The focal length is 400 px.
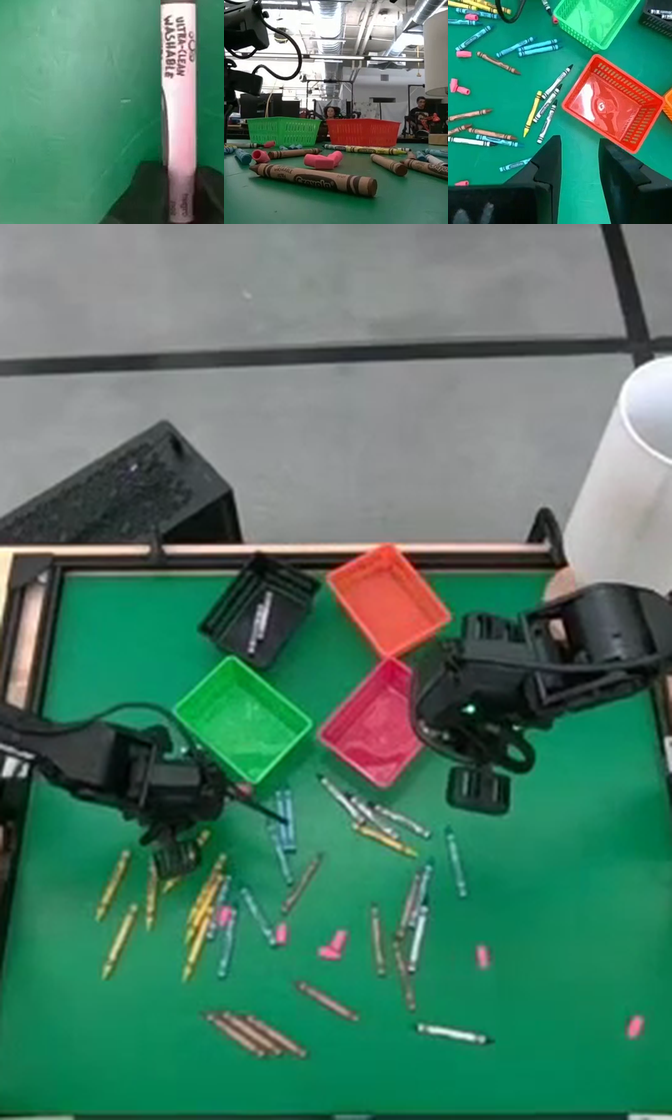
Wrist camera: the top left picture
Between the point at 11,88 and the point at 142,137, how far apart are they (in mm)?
33

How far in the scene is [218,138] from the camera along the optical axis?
0.316 feet

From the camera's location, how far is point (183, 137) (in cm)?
9.3

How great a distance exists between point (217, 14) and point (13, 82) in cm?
5.0

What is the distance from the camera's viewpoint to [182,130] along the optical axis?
93mm

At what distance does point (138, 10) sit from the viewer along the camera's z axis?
0.10m

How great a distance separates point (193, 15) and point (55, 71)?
34 mm

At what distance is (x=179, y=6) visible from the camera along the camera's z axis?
89 mm

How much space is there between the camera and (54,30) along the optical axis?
3.74 inches

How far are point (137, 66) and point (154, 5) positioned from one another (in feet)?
0.05

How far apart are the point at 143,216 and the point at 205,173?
2.7 cm

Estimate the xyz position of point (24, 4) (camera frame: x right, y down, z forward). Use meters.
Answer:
(-0.020, -0.025, 0.095)

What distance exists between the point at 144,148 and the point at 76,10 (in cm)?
3.7

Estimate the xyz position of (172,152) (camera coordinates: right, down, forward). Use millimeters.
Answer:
(14, 10, 94)

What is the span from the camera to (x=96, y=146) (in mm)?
99

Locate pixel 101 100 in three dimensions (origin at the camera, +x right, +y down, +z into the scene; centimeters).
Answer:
(-0.2, -0.3, 9.6)

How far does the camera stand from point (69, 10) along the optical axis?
0.309 feet

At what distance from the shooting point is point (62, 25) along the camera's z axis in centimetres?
9.5
